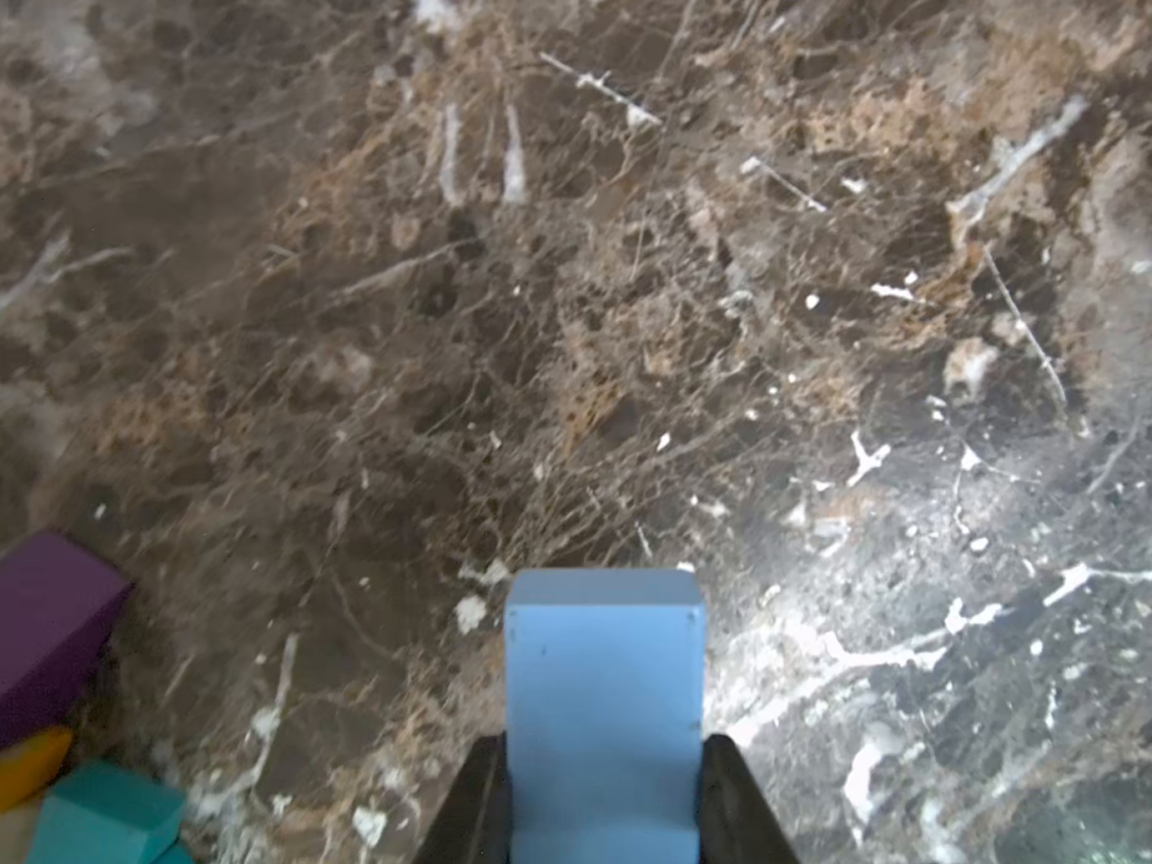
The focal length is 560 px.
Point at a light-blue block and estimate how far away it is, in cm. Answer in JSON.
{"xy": [604, 631], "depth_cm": 8.0}
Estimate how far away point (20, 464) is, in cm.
15.3
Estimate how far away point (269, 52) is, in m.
0.146
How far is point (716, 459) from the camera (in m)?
0.149
